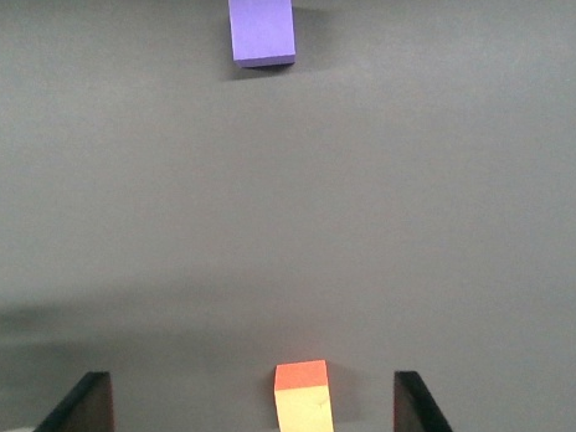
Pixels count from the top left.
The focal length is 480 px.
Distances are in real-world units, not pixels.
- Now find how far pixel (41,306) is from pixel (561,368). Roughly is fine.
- 64 cm
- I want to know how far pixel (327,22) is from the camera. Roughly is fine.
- 52 cm
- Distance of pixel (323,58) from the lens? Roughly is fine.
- 53 cm
